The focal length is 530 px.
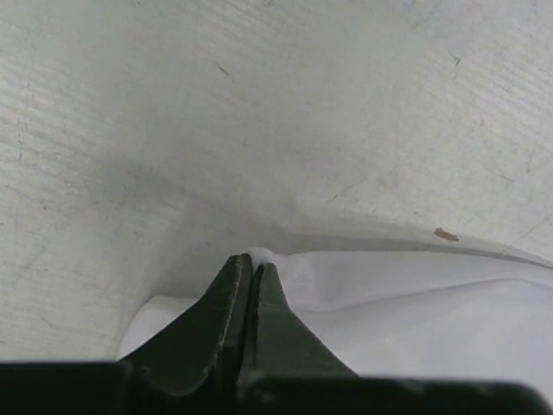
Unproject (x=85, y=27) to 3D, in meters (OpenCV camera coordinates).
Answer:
(-0.056, -0.052, 0.152)

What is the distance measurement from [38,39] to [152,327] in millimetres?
109

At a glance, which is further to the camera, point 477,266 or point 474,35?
point 477,266

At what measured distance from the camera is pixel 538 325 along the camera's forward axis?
0.245m

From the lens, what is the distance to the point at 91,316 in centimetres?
19.4

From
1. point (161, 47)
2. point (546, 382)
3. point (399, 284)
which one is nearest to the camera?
point (161, 47)

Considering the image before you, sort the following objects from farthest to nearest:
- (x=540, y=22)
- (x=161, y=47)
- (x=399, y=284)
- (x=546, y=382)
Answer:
(x=546, y=382) > (x=399, y=284) > (x=540, y=22) > (x=161, y=47)

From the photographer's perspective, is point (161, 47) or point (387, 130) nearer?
point (161, 47)

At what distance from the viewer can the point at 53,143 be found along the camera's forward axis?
16.4 centimetres

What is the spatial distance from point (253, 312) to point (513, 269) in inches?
6.48

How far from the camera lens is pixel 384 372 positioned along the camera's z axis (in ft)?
0.785

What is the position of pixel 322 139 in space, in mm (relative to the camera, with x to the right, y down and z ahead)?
(16, -24, 183)

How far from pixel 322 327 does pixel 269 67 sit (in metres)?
0.108

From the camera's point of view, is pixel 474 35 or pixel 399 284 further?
pixel 399 284

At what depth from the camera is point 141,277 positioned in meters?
0.192

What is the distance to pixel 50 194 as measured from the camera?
0.562ft

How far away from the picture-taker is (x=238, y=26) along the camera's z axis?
161 mm

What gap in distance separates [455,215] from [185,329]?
0.481 ft

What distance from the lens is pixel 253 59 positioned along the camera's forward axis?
16.7 cm

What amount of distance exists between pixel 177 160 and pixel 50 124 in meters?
0.041

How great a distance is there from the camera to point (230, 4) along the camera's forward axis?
158 millimetres

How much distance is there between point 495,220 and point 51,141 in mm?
170

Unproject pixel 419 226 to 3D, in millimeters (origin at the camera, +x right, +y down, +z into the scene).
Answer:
(56, 7, 208)
